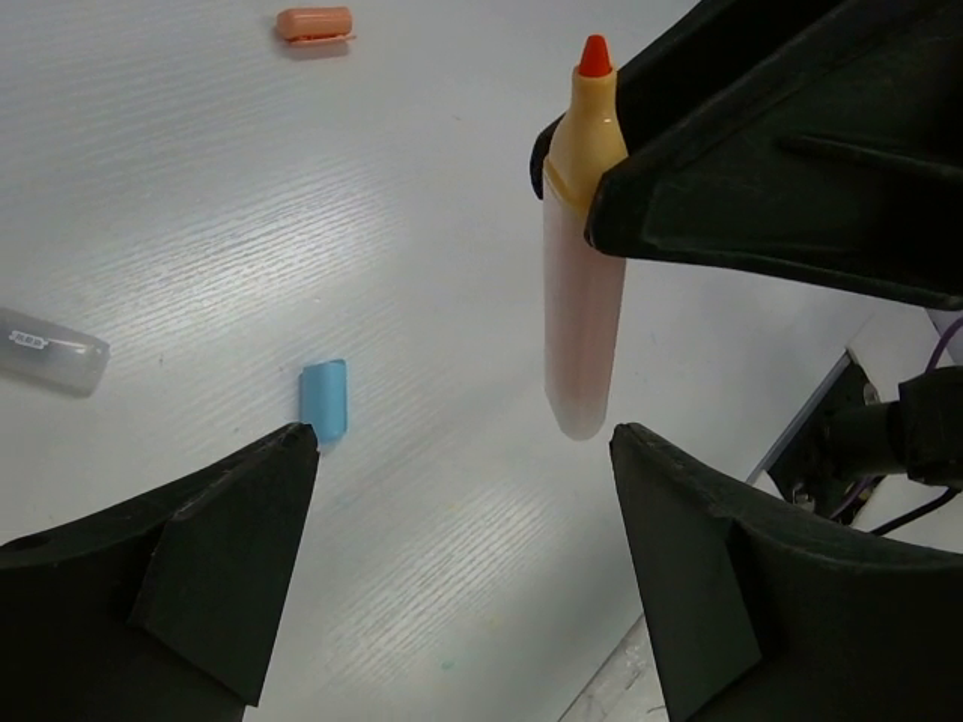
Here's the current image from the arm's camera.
**Forward gap along the gripper's pointing direction between gripper tips and the orange cap @ (303, 26) in centimetres?**
28.4 cm.

**How much does the wrist need to advance for the fingertips to be even with the small blue cap @ (322, 379) in centimetres?**
10.4 cm.

**Could you work out how far sideways the hand must move to line up with the orange cap @ (303, 26) in centimetres?**
9.8 cm left.

**From the wrist camera view, is the small blue cap @ (322, 379) on the gripper's left side? Reply YES or NO.**
YES.

